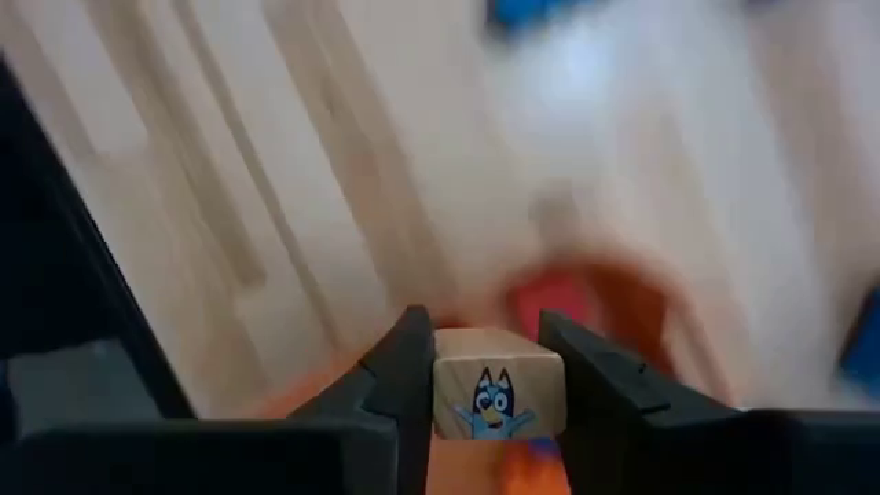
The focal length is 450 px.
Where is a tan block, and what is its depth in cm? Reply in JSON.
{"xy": [499, 376], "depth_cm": 8.5}
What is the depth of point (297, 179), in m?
0.250
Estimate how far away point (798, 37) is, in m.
0.222
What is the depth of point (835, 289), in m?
0.241
